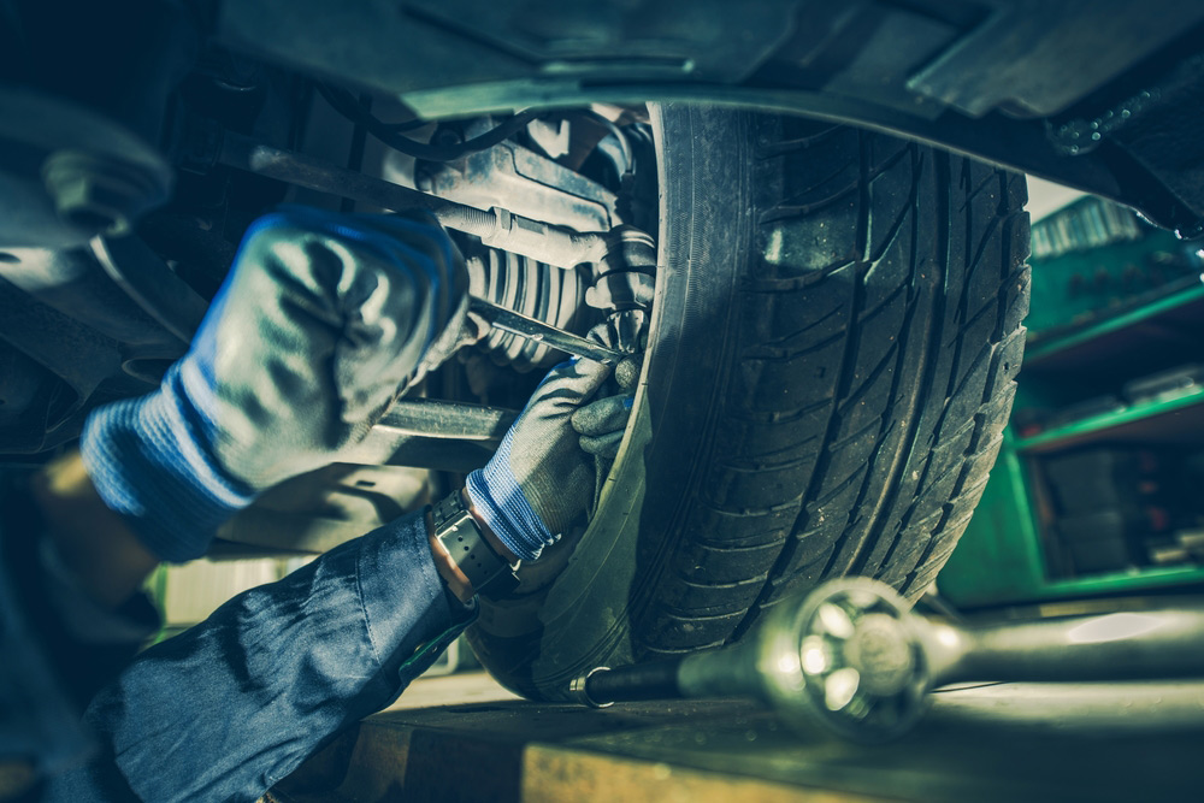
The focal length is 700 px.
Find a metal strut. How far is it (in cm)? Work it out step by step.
Location: (406, 196)
Edges: (222, 146), (605, 254)
Size in the image = √((605 − 222)² + (254 − 146)²) = 398 px
Real size ≈ 23.3 cm
Distance = focal length × real size ÷ size in the image = 700 × 23.3 ÷ 398 = 41.0 cm
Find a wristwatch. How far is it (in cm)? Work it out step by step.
Location: (471, 547)
Edges: (438, 502), (505, 592)
Size in the image = √((505 − 438)² + (592 − 502)²) = 112 px
Real size ≈ 6.7 cm
Distance = focal length × real size ÷ size in the image = 700 × 6.7 ÷ 112 = 41.9 cm
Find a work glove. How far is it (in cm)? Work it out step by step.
Location: (279, 370)
Edges: (117, 511), (442, 229)
Size in the image = √((442 − 117)² + (511 − 229)²) = 430 px
Real size ≈ 18.2 cm
Distance = focal length × real size ÷ size in the image = 700 × 18.2 ÷ 430 = 29.6 cm
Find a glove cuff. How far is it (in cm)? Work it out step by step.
Location: (161, 471)
Edges: (118, 403), (207, 548)
Size in the image = √((207 − 118)² + (548 − 403)²) = 170 px
Real size ≈ 7.2 cm
Distance = focal length × real size ÷ size in the image = 700 × 7.2 ÷ 170 = 29.6 cm
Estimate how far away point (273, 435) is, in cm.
29.2
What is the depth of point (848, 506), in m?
0.382
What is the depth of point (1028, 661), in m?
0.244
